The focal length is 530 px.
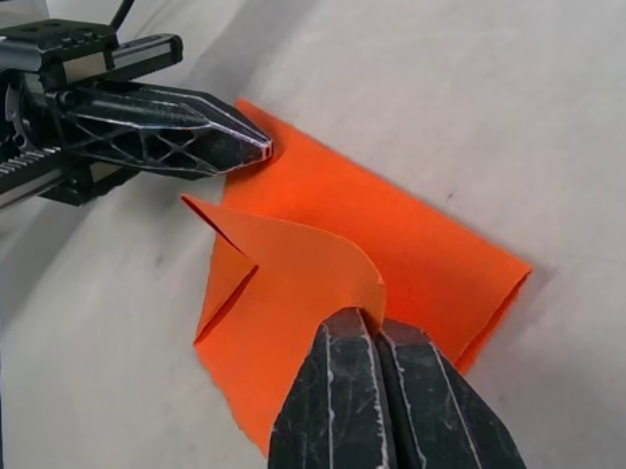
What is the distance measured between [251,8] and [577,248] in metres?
0.183

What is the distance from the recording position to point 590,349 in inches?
3.74

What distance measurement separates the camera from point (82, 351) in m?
0.215

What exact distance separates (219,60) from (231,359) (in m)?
0.141

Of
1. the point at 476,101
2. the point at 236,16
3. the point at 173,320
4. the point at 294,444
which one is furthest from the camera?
the point at 236,16

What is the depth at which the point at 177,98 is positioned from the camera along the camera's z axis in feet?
0.605

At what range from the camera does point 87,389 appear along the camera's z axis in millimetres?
201

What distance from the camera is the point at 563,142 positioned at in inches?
4.60

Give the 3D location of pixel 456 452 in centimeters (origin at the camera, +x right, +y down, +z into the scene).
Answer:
(1.7, 2.6, 5.9)

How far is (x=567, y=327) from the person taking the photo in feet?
0.325

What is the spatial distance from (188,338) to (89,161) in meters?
0.078

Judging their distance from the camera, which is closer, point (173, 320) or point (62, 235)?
point (173, 320)

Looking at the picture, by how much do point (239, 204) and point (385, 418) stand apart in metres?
0.133

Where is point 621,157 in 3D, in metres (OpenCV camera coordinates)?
(0.064, -0.016, 0.107)

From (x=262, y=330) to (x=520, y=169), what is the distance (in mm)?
78

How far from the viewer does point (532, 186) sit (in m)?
0.116

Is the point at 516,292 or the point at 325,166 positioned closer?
the point at 516,292

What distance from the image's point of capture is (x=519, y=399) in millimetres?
98

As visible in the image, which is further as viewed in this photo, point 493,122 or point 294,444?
point 493,122

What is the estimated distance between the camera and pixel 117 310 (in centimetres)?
21.1

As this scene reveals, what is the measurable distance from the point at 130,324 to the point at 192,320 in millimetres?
37

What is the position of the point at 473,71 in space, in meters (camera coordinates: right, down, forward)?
(0.043, -0.044, 0.142)

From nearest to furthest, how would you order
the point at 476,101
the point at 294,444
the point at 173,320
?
the point at 294,444 → the point at 476,101 → the point at 173,320
